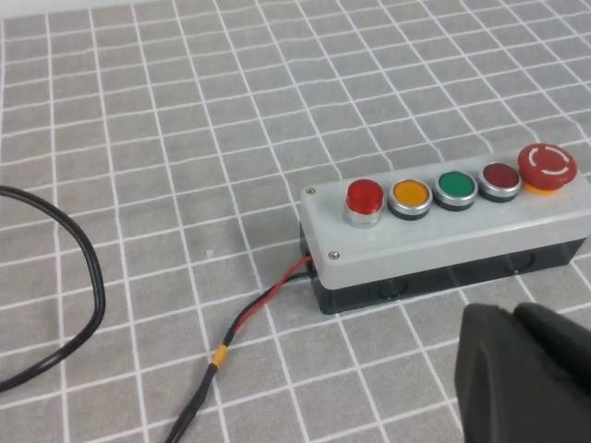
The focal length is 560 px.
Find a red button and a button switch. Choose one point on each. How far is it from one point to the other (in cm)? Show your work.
Red button: at (547, 166), depth ≈ 38.3 cm
Button switch: at (409, 197), depth ≈ 37.1 cm
Offset across the image ≈ 9.8 cm
Depth offset = 38.3 − 37.1 = 1.2 cm
Total distance = √(offset across the image² + depth offset²) = √(9.8² + 1.2²) = 9.9 cm
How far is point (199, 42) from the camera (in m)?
0.623
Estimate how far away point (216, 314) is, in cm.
40.8
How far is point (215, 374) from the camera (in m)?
0.379
